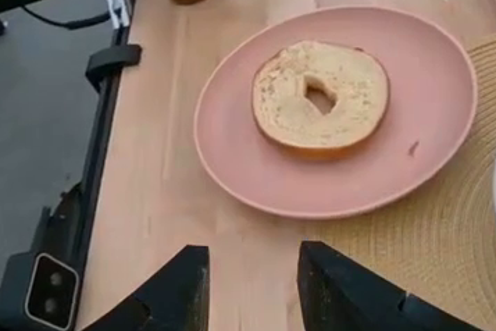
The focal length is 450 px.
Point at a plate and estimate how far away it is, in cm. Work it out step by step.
Position in the image: (428, 98)
Endpoints: (200, 158), (471, 68)
Size in pixels = √((471 − 200)² + (158 − 68)²) = 286 px
Actual size ≈ 19.2 cm
Distance = focal length × actual size ÷ size in pixels = 450 × 19.2 ÷ 286 = 30.2 cm
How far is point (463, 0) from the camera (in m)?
0.372
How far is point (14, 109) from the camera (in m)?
1.902
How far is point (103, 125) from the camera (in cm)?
42.9
